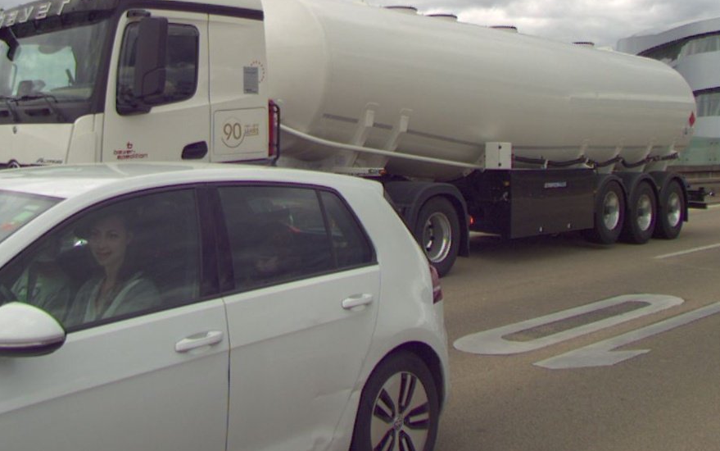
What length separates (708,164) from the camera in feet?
106

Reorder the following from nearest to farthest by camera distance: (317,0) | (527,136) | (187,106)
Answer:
(187,106), (317,0), (527,136)

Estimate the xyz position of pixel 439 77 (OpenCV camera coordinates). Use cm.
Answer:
(96, -179, 1047)

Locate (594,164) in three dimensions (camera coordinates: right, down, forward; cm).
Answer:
(357, -96, 1368)

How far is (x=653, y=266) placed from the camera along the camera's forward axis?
11693 mm

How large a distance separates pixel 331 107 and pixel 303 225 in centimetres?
471

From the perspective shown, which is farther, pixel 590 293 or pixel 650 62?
pixel 650 62

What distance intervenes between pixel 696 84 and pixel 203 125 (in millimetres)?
12501

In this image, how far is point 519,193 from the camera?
1169 centimetres

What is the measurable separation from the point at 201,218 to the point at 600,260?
9.63 metres

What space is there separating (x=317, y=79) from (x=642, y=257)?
5879 mm

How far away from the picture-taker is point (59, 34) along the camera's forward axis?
329 inches

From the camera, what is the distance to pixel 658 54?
17276 mm

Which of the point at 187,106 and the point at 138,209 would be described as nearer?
the point at 138,209

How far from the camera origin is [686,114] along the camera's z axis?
16.4m

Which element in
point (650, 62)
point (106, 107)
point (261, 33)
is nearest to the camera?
point (106, 107)

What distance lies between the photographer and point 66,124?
6.94 meters

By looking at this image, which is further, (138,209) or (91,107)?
(91,107)

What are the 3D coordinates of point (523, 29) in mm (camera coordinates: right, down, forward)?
(2568, -3039, 13565)

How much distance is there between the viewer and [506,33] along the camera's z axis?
40.2ft

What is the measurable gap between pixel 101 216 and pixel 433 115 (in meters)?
8.03

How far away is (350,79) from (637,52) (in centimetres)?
854

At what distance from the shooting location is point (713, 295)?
31.3ft
